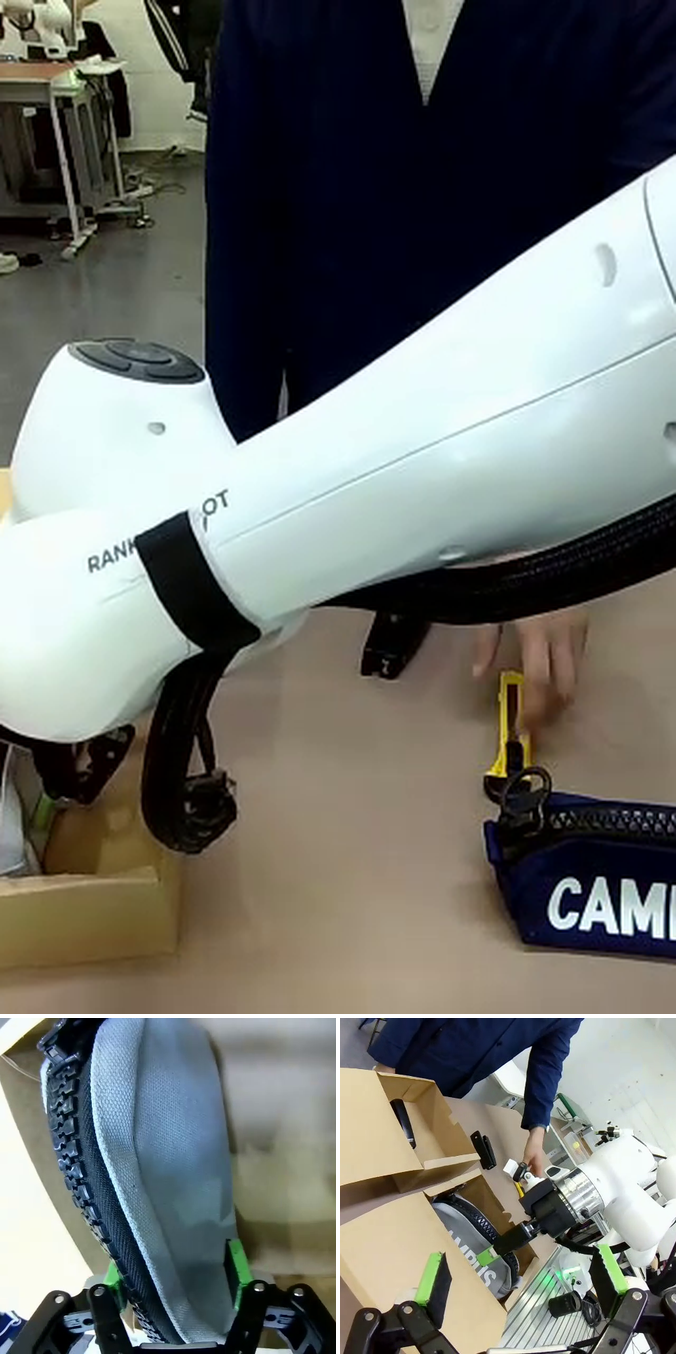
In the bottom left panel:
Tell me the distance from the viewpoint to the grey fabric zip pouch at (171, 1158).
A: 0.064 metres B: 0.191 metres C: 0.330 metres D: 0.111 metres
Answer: D
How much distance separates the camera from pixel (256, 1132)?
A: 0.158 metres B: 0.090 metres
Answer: A
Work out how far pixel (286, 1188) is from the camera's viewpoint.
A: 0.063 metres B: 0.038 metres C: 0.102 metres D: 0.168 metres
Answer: D
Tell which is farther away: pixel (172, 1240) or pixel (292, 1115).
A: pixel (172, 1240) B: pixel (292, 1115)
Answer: B
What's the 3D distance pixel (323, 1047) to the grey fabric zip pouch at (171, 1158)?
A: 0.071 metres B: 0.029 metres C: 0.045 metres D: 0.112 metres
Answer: D
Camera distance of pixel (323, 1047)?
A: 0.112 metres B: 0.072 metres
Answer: A
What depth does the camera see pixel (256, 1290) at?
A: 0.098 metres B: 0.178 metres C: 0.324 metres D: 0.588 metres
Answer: A
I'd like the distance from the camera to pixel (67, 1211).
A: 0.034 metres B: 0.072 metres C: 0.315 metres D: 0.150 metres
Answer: D
